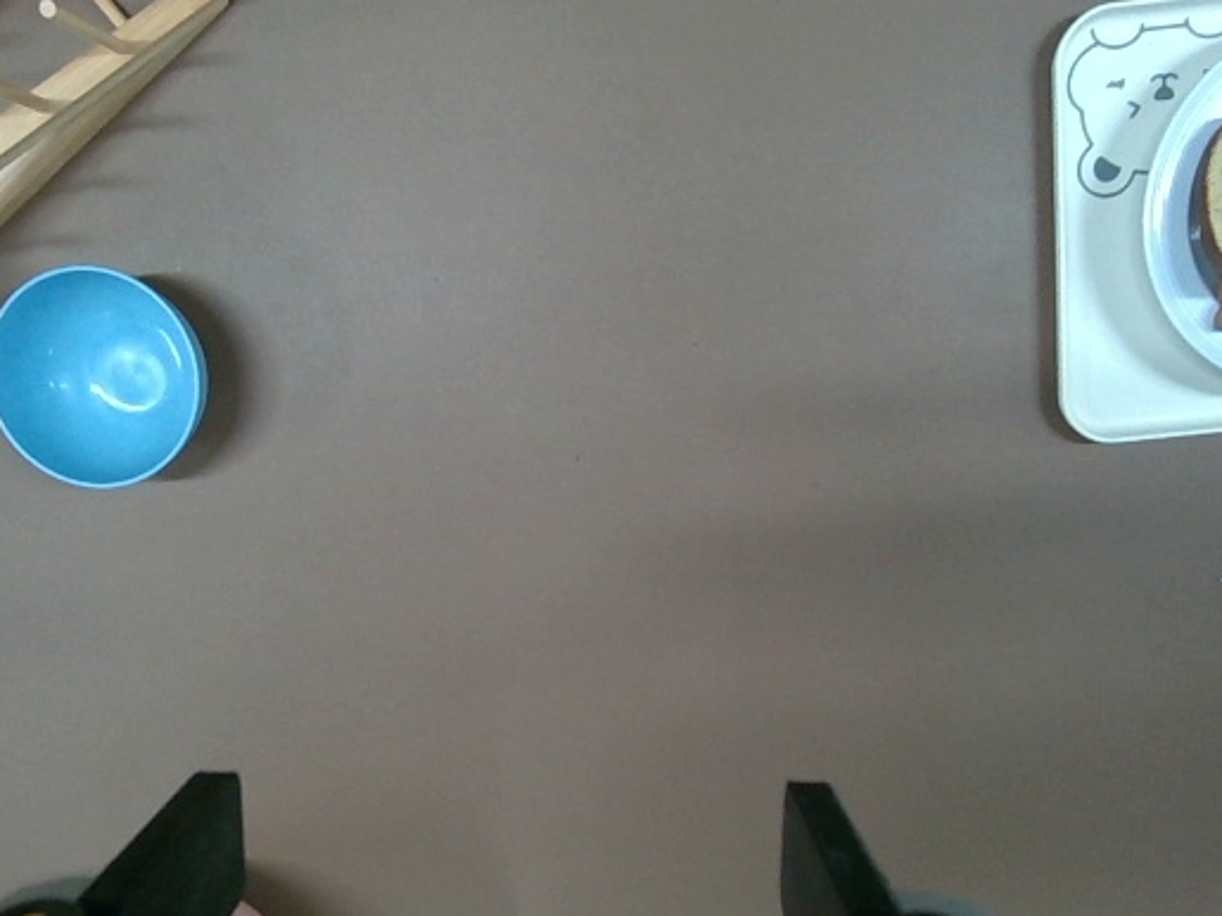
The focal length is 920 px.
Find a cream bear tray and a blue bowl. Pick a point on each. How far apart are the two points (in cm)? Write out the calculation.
Cream bear tray: pixel (1130, 60), depth: about 56.4 cm
Blue bowl: pixel (93, 357), depth: about 59.4 cm
Offset in the image plane: about 68.0 cm
Depth offset = 59.4 - 56.4 = 3.0 cm
Total distance = sqrt(offset in the image plane^2 + depth offset^2) = sqrt(68.0^2 + 3.0^2) = 68.1 cm
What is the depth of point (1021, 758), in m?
0.63
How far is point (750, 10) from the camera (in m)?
0.56
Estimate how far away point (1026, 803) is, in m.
0.64
